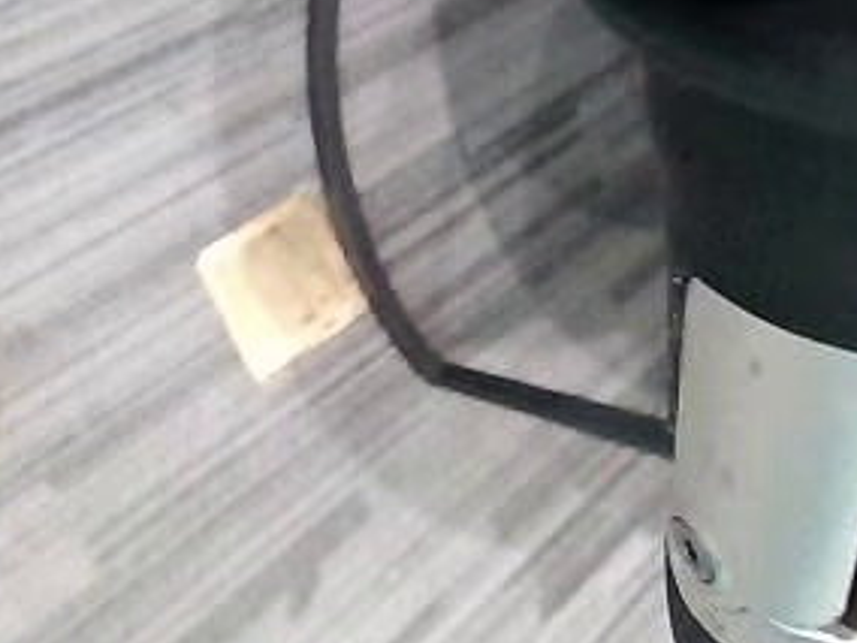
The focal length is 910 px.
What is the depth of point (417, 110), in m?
0.630
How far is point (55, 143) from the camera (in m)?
0.520
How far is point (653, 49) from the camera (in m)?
0.073
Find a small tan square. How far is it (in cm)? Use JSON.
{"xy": [315, 303], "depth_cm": 59.7}
